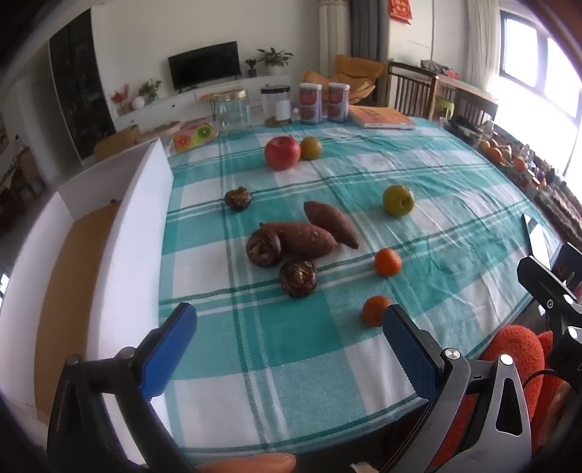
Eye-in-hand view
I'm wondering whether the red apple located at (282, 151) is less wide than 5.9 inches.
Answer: yes
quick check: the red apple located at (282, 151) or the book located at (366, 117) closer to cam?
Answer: the red apple
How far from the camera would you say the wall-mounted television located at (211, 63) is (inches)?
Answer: 77.9 inches
